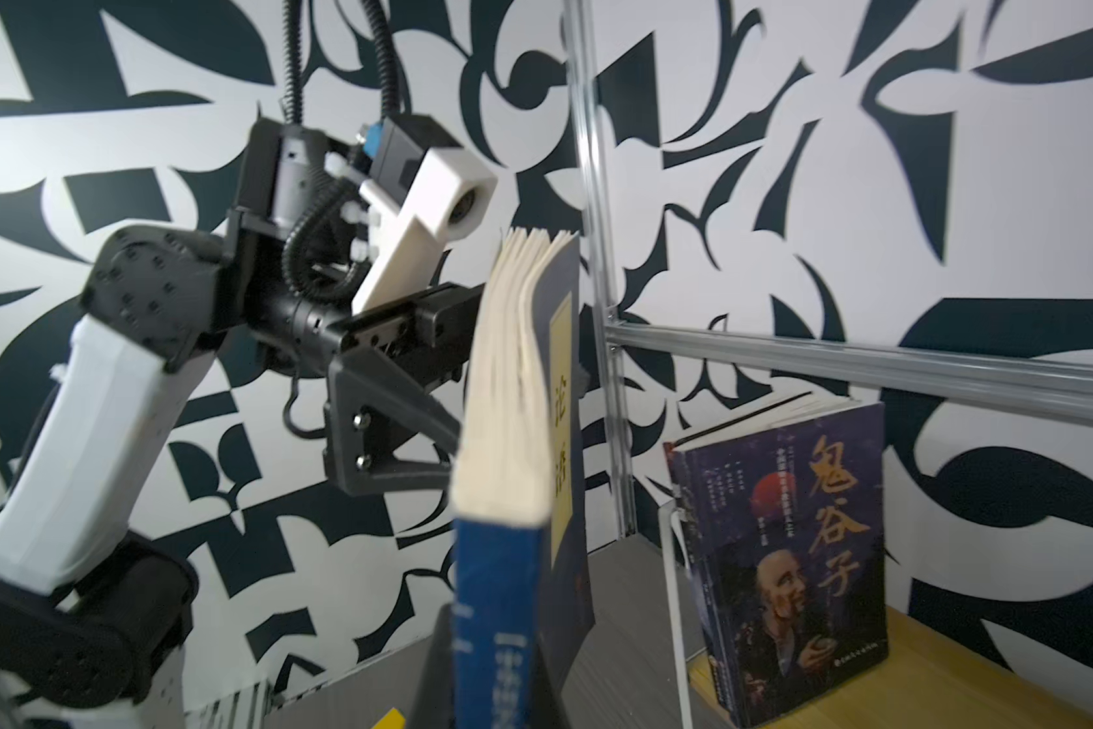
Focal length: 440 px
Hey, how wide's the outermost navy book at pixel (777, 476)?
1) 15.3 cm
2) 8.3 cm
Answer:
1)
i need the depth for the outermost navy book at pixel (777, 476)
1) 32.4 cm
2) 136.7 cm
3) 15.8 cm
4) 66.6 cm
Answer:
1)
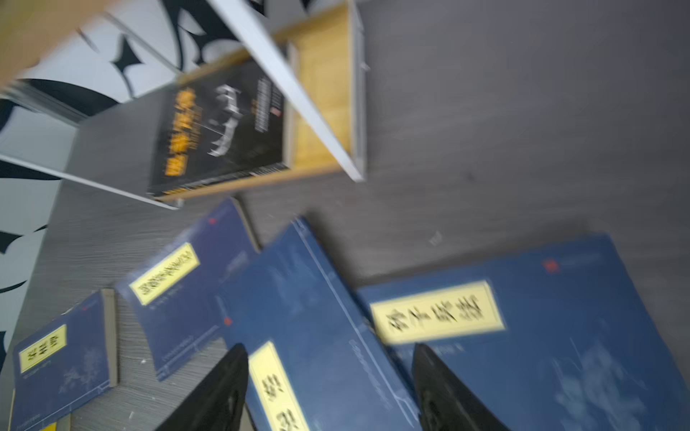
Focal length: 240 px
i need the depth for the outermost navy book at pixel (537, 324)
1) 38.7 cm
2) 10.8 cm
3) 25.2 cm
4) 16.5 cm
Answer:
4)
